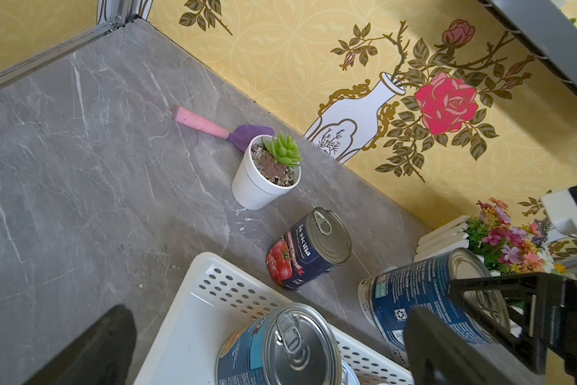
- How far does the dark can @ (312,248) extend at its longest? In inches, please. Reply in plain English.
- 5 in end to end.
